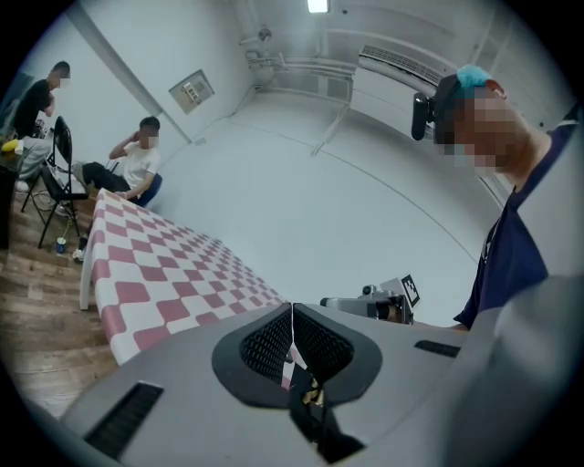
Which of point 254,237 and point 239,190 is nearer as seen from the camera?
point 254,237

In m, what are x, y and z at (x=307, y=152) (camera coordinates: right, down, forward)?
(0.175, -0.864, 1.317)

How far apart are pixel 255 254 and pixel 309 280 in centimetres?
49.3

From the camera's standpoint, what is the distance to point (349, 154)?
124.7 cm

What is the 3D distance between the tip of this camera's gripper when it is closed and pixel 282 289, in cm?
99.6

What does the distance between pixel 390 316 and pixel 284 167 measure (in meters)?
1.42

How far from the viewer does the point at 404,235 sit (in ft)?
3.22

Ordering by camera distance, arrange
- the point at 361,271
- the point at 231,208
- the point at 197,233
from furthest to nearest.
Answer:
the point at 231,208 > the point at 361,271 > the point at 197,233

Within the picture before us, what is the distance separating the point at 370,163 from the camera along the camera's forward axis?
1189 mm

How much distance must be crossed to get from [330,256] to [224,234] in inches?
37.73

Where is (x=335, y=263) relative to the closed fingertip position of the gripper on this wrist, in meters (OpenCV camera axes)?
(0.331, 0.165, 0.911)

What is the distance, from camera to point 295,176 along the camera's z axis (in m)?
1.26

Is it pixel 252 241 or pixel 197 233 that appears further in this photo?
pixel 252 241

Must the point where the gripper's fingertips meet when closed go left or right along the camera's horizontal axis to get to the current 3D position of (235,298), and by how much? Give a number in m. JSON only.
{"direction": "left", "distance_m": 0.248}

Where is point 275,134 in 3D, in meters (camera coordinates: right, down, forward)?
(-0.197, -1.232, 1.465)

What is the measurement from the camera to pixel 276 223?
116.9 centimetres

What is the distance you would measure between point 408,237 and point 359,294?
0.65 meters

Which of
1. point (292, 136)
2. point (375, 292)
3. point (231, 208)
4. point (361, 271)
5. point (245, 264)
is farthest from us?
point (292, 136)

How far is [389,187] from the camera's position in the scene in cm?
110.2

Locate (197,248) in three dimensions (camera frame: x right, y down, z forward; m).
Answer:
(-0.531, 0.078, 0.693)

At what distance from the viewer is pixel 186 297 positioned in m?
0.34

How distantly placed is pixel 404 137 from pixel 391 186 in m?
0.92

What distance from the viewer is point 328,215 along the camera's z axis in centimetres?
111.9

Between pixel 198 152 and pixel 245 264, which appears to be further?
pixel 198 152

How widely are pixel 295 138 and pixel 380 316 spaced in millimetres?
1751

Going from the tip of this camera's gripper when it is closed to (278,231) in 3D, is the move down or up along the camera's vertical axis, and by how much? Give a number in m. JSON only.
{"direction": "up", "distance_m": 0.084}

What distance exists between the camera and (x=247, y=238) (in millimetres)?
1175
